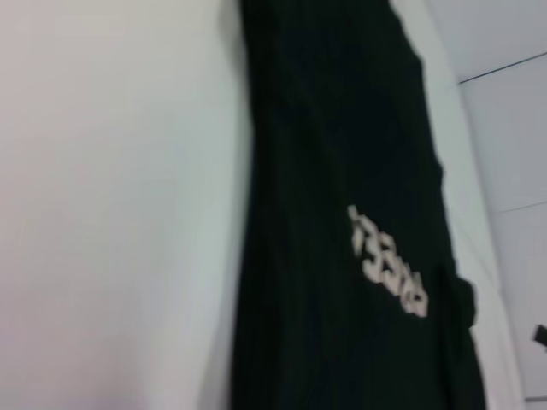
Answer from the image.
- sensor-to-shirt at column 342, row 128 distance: 17.2 inches.
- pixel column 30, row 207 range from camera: 6.4 inches.
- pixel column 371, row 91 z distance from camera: 21.5 inches.
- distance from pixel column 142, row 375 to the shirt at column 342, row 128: 11.9 inches.
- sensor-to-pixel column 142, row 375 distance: 7.3 inches.
